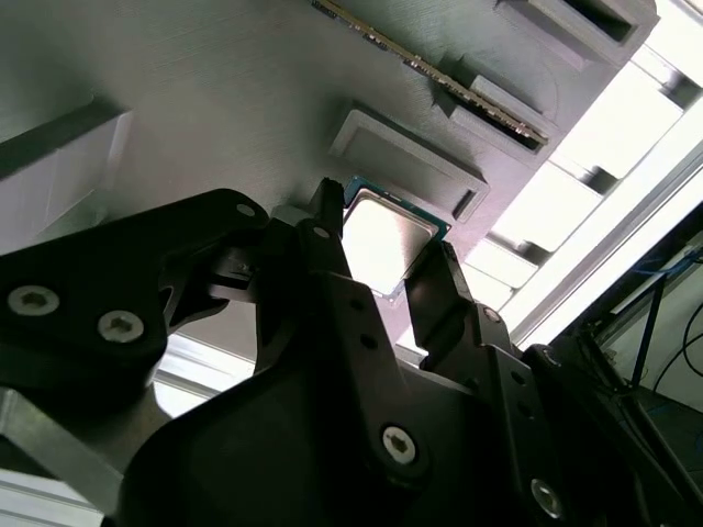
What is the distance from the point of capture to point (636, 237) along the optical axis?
190 mm

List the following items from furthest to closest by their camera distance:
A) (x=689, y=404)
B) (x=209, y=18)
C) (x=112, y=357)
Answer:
(x=689, y=404) → (x=209, y=18) → (x=112, y=357)

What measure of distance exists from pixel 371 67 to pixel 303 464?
12.7cm

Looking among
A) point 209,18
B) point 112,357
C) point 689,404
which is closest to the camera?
point 112,357

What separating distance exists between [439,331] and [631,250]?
0.12 metres

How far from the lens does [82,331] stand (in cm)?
6.4

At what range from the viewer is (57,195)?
13.3cm

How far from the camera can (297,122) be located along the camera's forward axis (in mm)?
156

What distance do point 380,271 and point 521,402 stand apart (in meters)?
0.08

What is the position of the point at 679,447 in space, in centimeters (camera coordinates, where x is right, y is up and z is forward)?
(125.8, -71.2, 164.5)

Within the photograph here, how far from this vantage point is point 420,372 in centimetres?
8.8

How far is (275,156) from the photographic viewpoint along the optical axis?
16.3 centimetres

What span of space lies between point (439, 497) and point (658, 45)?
0.545ft

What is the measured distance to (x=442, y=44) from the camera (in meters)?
0.14

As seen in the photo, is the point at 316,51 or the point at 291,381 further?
the point at 316,51

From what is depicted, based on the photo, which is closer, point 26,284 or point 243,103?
point 26,284

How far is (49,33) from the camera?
0.463ft

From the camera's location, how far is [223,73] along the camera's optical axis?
147mm

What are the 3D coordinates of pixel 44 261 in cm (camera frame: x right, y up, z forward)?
(-5.2, 0.0, 7.3)

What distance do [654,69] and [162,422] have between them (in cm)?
18.6

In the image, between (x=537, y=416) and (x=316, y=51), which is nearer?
(x=537, y=416)

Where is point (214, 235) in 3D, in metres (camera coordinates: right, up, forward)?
(-0.030, 0.006, 0.097)

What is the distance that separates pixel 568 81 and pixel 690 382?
152.9cm
